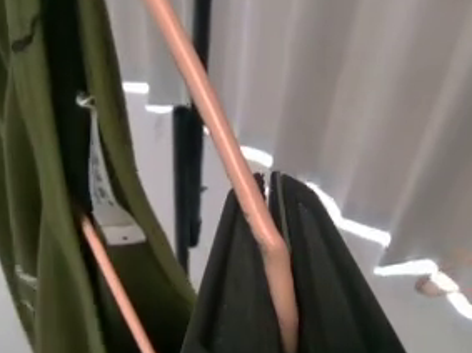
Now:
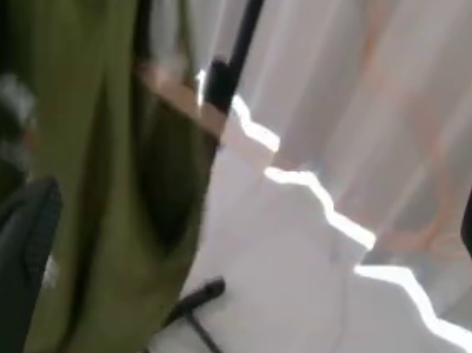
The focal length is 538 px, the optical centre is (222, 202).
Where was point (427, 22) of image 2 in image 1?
[392, 11]
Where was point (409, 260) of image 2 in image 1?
[428, 251]
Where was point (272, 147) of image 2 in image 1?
[266, 163]
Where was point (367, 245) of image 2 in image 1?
[382, 243]
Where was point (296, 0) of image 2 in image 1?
[257, 16]
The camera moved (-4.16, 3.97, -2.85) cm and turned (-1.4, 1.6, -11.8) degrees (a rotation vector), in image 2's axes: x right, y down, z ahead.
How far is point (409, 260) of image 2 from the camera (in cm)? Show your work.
In image 1: (428, 251)
Lens distortion: small
With the camera's turn undone = (428, 251) rotated by (1.4, -1.6, 11.8) degrees = (398, 276)
Disparity in y = 276 − 260 = 16 px
Pixels from centre = 276 − 202 = 74 px
Depth = (focal length × move down − pixels from centre × move ahead) / disparity = (538 × 3.97 − 74 × (-2.85)) / 16 = (2135.86 − (-210.9)) / 16 = 2346.76 / 16 = 146.7 cm
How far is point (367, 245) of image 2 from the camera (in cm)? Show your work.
In image 1: (382, 243)
Lens distortion: small
With the camera's turn undone = (382, 243) rotated by (1.4, -1.6, 11.8) degrees = (355, 260)
Disparity in y = 260 − 245 = 15 px
Pixels from centre = 260 − 202 = 58 px
Depth = (focal length × move down − pixels from centre × move ahead) / disparity = (538 × 3.97 − 58 × (-2.85)) / 15 = (2135.86 − (-165.3)) / 15 = 2301.16 / 15 = 153.4 cm
